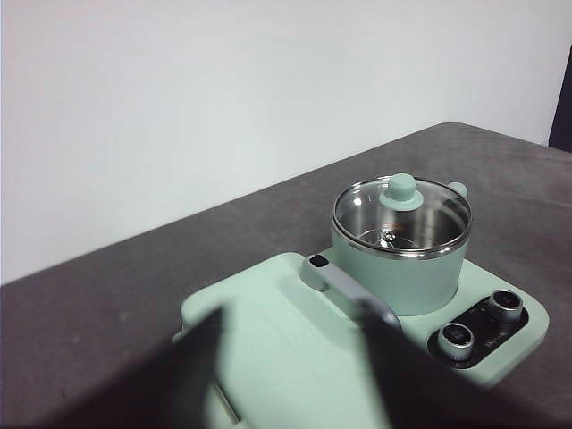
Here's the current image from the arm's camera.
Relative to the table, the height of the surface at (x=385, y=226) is 5.4 in.
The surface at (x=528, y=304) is 2.8 in above the table.
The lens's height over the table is 15.9 in.
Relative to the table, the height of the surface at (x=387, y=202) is 6.5 in.
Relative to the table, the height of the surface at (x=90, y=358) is 0.0 in.
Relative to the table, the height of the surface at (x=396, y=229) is 5.4 in.
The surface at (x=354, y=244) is 6.0 in above the table.
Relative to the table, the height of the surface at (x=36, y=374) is 0.0 in.
